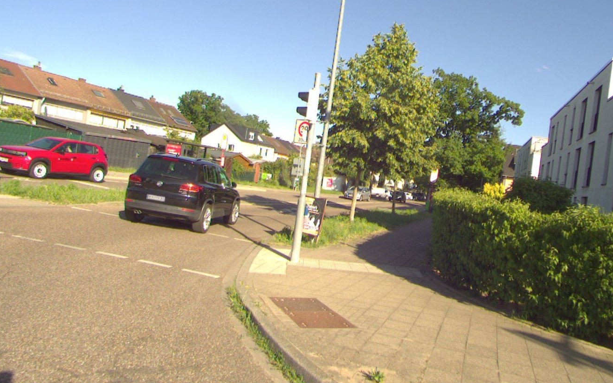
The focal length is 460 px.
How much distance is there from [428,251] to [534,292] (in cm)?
584

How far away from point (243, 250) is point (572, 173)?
25.0 m

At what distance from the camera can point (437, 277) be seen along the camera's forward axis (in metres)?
8.56

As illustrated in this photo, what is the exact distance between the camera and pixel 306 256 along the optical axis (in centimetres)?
952

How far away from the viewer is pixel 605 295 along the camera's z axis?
4874mm

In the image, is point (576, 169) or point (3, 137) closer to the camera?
point (3, 137)

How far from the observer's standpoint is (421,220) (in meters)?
26.8

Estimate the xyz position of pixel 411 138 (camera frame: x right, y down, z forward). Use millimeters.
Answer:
(3688, -1793, 15739)

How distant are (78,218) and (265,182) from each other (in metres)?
34.7

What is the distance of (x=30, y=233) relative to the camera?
803cm

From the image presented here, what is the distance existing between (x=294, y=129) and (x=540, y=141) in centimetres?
4464

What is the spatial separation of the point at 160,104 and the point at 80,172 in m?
47.2

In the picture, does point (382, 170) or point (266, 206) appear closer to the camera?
point (382, 170)

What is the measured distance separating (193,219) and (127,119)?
4926cm

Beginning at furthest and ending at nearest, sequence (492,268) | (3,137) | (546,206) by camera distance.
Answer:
(3,137) → (546,206) → (492,268)

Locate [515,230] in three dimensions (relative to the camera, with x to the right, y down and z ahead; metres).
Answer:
(2.94, 0.54, 6.26)

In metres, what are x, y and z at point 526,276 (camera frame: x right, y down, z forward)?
(2.95, 1.10, 5.98)

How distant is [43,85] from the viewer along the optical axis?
4857cm

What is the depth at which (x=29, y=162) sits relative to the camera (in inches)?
679

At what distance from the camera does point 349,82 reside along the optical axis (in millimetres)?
15728

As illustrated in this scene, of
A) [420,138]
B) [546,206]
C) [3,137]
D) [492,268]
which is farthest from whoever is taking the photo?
[3,137]

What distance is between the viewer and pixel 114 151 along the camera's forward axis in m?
28.2

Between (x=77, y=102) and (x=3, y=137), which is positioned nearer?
(x=3, y=137)
